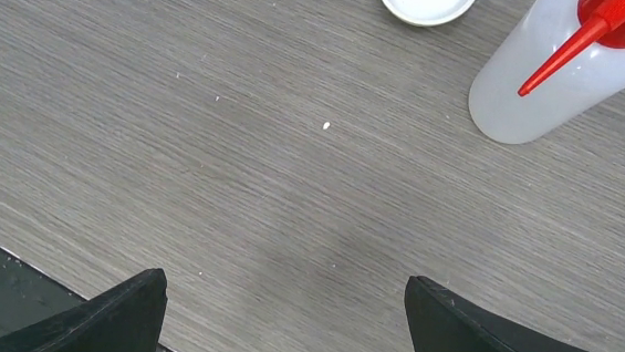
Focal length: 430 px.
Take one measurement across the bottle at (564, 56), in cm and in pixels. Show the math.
Actual span ≈ 5.5 cm
Edges: (534, 3), (592, 105)
Span in pixels = √((592 − 534)² + (105 − 3)²) = 117 px
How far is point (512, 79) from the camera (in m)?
0.224
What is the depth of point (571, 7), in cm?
18.1
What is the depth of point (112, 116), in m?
0.316
